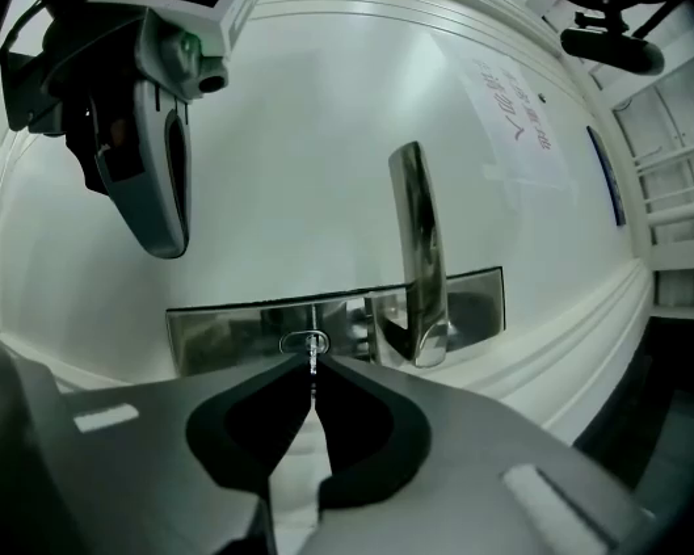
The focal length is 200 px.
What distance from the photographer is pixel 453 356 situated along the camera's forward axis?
0.172 meters

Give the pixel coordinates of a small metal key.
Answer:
[314,373]

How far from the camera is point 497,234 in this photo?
7.43 inches

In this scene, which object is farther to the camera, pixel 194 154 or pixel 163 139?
pixel 194 154

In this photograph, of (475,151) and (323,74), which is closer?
(323,74)

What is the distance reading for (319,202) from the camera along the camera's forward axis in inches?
6.29

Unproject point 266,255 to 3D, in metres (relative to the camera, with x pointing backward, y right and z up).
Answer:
(-0.154, -0.066, 0.018)

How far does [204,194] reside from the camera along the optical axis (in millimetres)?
143

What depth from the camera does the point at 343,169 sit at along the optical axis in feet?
0.532

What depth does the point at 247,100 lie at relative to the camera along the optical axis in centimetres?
14.5

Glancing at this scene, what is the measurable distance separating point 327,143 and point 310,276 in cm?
12.4

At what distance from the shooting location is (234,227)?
0.149 meters

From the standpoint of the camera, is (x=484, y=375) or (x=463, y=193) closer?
(x=484, y=375)

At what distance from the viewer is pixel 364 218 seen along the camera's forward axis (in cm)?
16.6

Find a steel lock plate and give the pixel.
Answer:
[222,326]

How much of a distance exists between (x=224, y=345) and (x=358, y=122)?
0.783ft

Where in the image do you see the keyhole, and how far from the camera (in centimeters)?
(306, 344), 14.6 centimeters

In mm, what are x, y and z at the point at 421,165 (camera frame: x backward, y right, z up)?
(-95, 42, 59)

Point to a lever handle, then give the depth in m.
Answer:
[417, 255], 0.105 m

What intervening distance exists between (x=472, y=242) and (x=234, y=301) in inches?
9.06

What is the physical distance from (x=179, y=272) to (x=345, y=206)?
16.1cm
